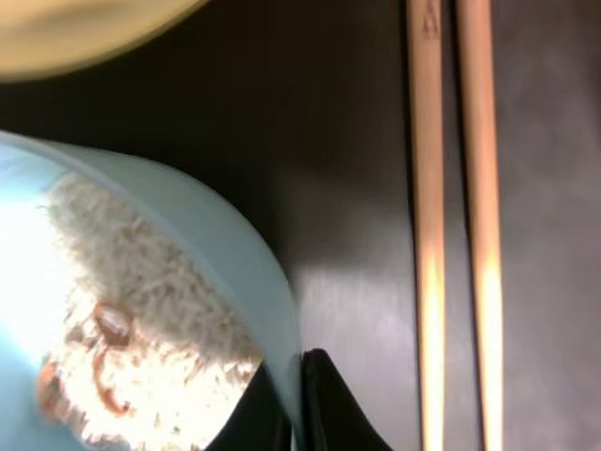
| line length the whitish rice-like food scraps seen at (158, 313) to the surface at (266, 29) | 83 millimeters |
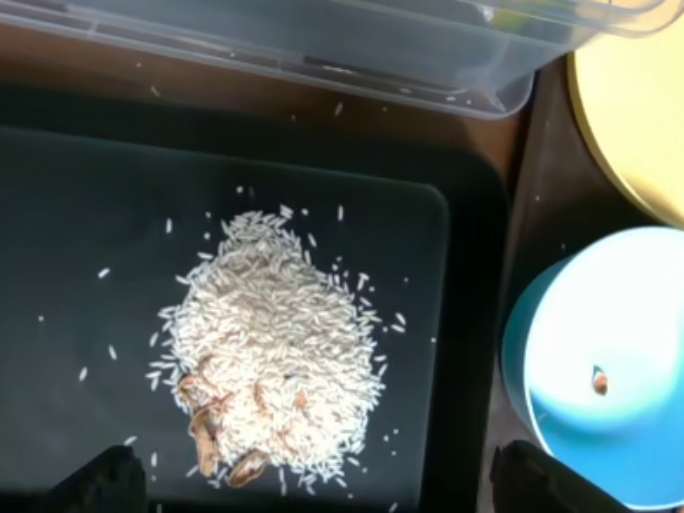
| line length the surface at (131, 72) to the rice-like scraps seen at (274, 353) | 142 millimeters |
